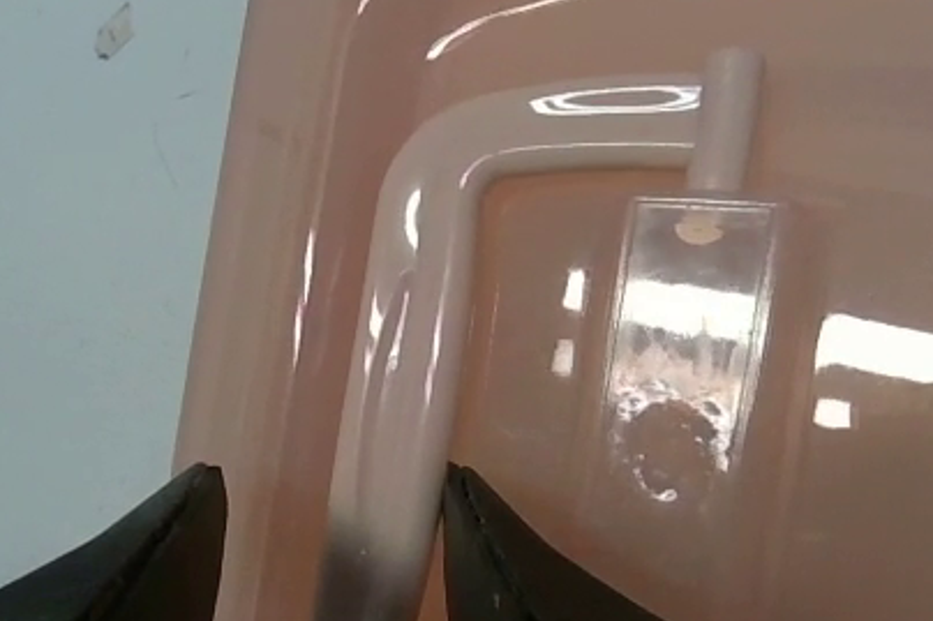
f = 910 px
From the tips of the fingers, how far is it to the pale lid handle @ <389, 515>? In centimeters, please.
1.2
